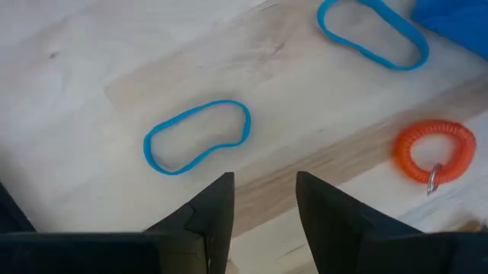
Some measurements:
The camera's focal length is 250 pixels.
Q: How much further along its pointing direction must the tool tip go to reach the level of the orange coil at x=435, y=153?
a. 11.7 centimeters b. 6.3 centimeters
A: b
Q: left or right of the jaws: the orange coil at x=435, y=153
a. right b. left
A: a
